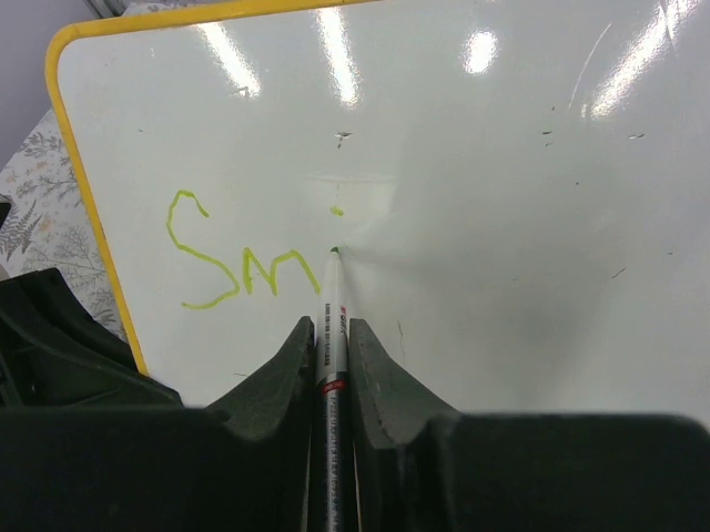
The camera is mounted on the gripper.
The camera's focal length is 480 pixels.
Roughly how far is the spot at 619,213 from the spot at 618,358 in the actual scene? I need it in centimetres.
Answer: 6.2 cm.
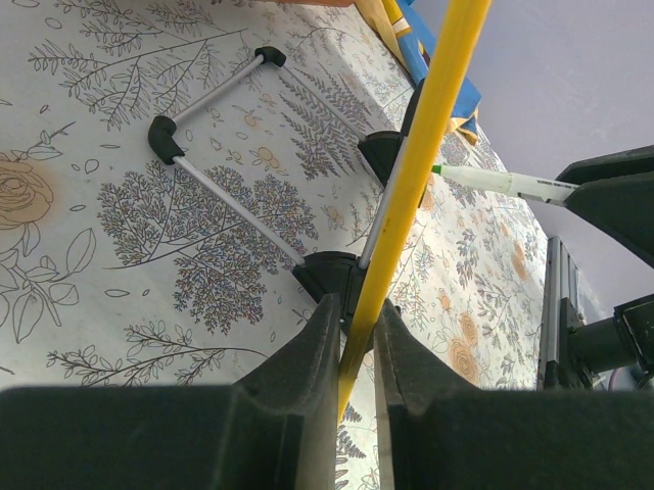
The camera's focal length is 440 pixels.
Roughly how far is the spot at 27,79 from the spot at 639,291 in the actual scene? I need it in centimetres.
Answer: 92.6 cm.
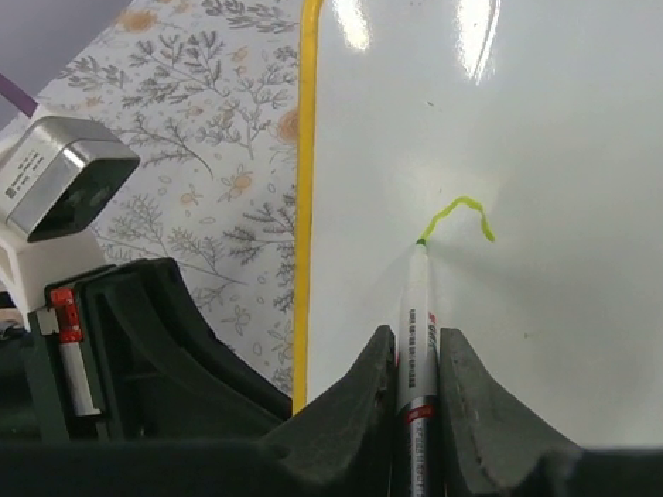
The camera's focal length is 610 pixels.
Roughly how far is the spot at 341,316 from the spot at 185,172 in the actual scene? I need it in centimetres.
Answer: 29.9 cm.
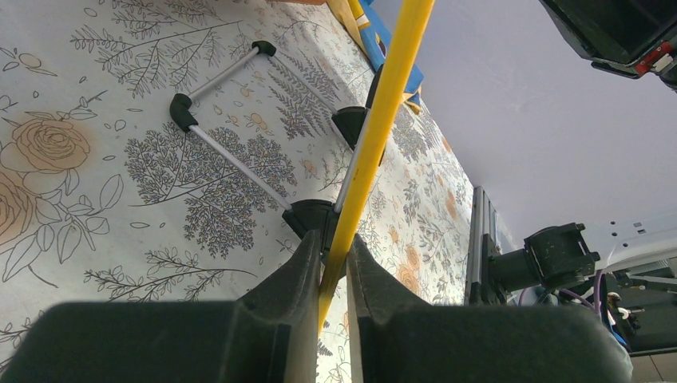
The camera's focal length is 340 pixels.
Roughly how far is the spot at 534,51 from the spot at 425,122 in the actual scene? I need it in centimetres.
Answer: 26.1 cm.
